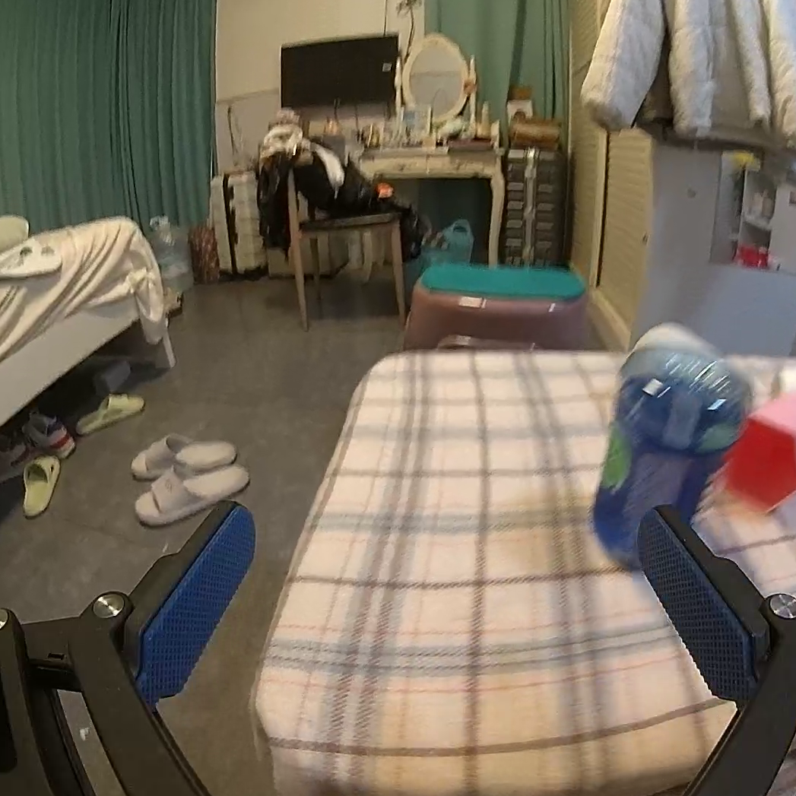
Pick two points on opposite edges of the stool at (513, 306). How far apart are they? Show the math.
Actual span ~ 31.2 cm
Opposite edges: (411, 306), (586, 306)
Apparent span = 586 - 411 = 175 px
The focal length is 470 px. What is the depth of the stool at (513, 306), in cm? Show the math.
Depth = focal length * actual span / apparent span = 470 * 31.2 / 175 = 83.8 cm
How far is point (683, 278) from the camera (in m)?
1.20
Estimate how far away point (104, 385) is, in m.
1.35
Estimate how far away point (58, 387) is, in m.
1.29
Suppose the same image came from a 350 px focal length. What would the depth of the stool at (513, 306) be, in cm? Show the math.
Depth = focal length * actual span / apparent span = 350 * 31.2 / 175 = 62.4 cm
